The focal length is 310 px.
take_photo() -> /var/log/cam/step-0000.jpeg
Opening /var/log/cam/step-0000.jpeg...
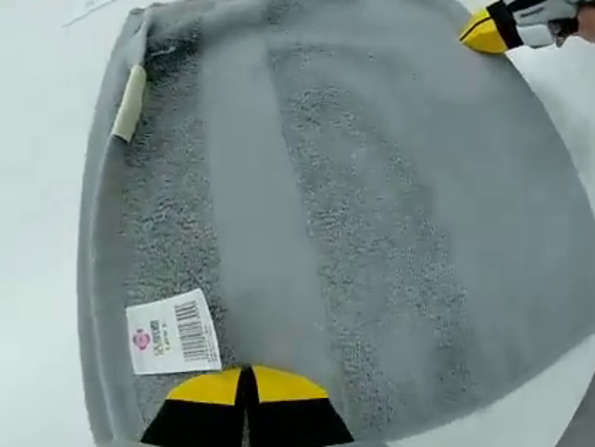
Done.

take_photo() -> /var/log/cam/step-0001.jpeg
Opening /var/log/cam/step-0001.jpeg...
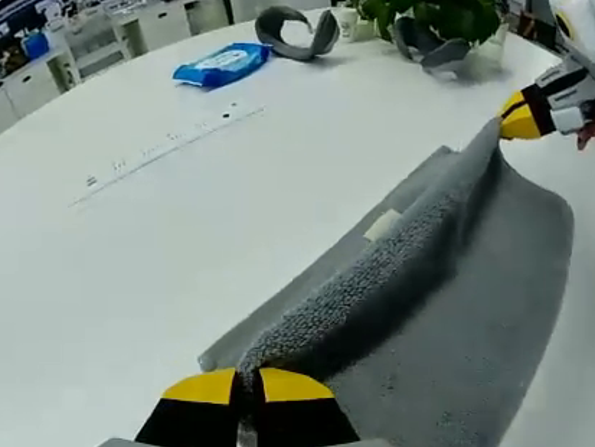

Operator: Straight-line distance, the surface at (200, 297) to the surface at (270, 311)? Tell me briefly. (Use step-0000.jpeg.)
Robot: Looks like 2.7 centimetres.
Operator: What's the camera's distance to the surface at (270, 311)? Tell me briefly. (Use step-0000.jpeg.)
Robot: It's roughly 11.4 centimetres from the lens.
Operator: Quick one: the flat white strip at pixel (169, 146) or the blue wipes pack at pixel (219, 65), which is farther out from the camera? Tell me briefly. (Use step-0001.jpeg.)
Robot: That would be the blue wipes pack.
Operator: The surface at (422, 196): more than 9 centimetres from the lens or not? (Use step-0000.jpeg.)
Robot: Yep
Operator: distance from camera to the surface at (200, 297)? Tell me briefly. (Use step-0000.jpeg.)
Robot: Approximately 10.9 centimetres.
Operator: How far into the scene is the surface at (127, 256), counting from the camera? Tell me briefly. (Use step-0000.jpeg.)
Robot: Approximately 11.6 centimetres.
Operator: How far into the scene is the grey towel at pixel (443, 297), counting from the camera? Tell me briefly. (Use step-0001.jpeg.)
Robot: Close to 19.5 centimetres.
